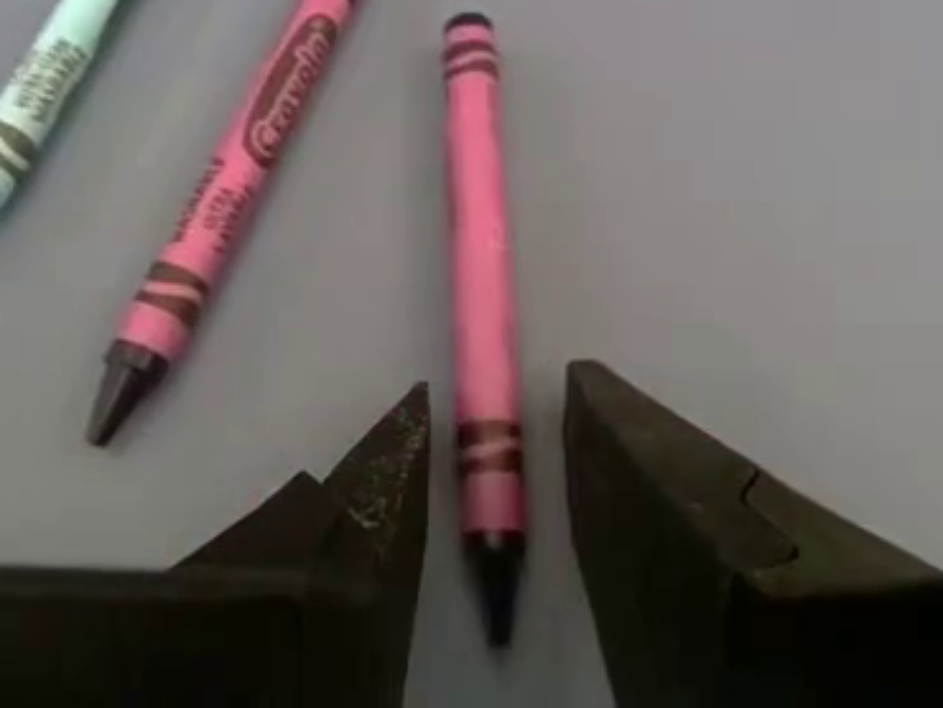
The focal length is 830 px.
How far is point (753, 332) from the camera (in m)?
0.11
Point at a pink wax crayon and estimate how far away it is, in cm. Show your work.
Position in the image: (480, 248)
Endpoints: (463, 13), (501, 644)
Apparent span = √((501 - 463)² + (644 - 13)²) = 632 px
True span ≈ 8.7 cm
Depth = focal length · true span / apparent span = 830 · 8.7 / 632 = 11.4 cm
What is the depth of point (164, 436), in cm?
10.6
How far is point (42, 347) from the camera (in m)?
0.11
